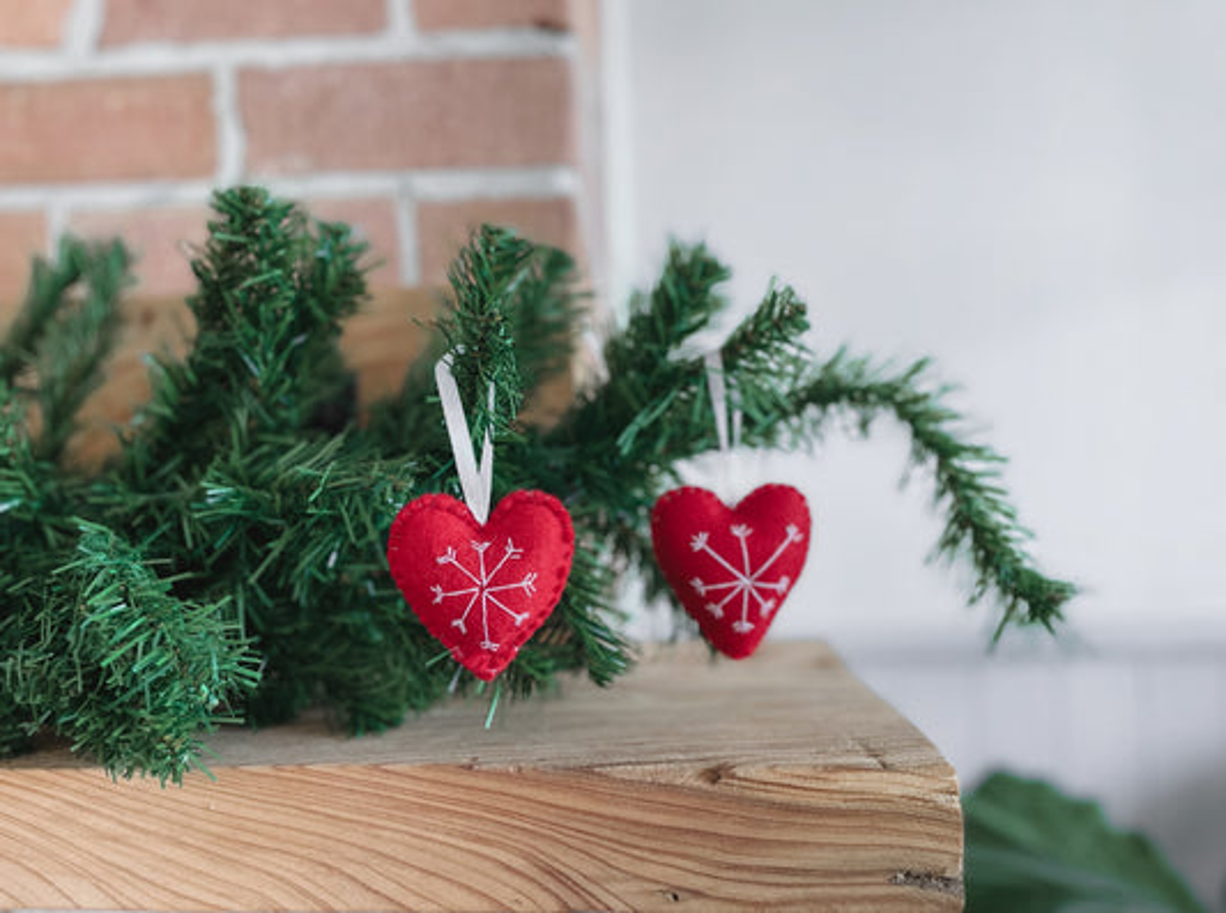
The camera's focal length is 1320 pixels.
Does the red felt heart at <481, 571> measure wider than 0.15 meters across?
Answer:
No.
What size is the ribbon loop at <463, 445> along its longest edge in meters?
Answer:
0.065 meters.
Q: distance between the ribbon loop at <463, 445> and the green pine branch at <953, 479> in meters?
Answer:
0.204 meters.
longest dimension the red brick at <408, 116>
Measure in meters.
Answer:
0.201 meters.
